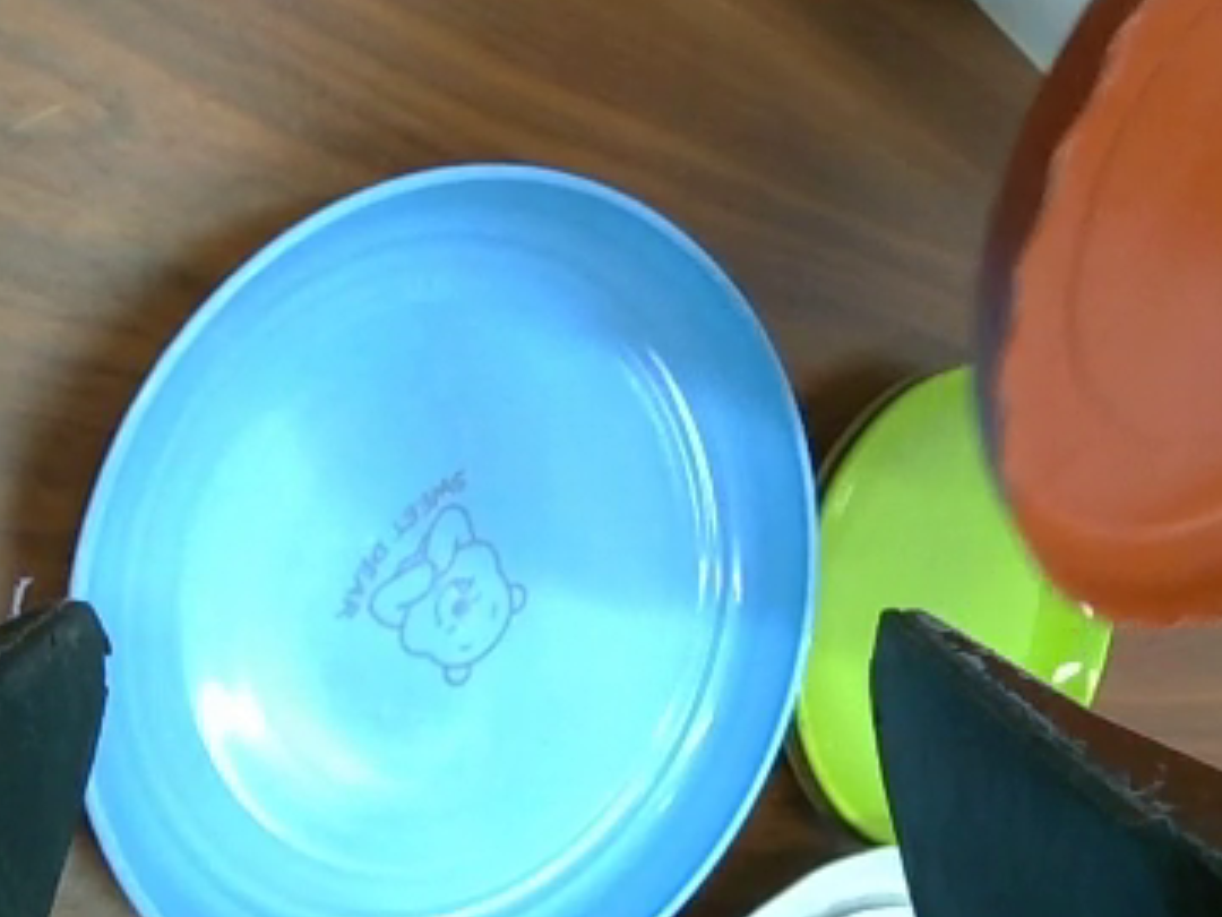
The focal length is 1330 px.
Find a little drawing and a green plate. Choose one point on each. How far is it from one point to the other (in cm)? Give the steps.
Little drawing: pixel (449, 599), depth ≈ 31.5 cm
Green plate: pixel (918, 528), depth ≈ 41.4 cm
Difference across the image ≈ 13.9 cm
Depth difference = 41.4 - 31.5 = 9.9 cm
Total distance = sqrt(difference across the image^2 + depth difference^2) = sqrt(13.9^2 + 9.9^2) = 17.1 cm
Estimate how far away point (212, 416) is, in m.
0.270
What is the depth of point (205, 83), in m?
0.276
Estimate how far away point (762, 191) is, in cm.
37.3
